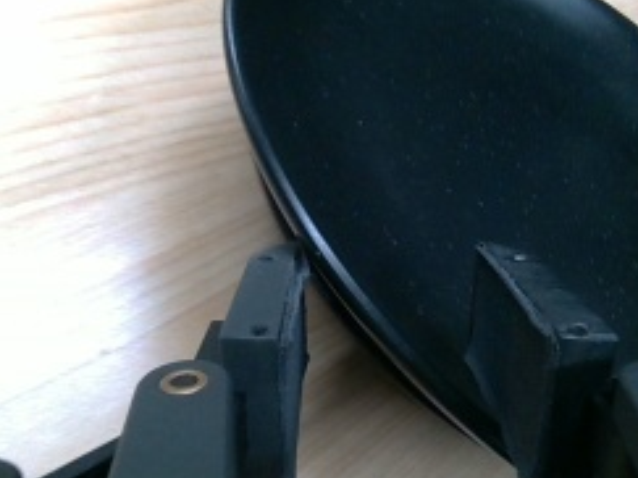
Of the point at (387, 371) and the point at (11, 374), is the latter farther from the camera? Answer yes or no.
No
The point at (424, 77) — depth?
19.8 cm
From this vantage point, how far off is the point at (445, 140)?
19.1 cm
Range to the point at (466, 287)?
16.2 cm
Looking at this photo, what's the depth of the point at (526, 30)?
22.3 cm
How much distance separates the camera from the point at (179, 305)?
14.9 cm
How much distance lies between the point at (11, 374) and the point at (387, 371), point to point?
9.4 cm
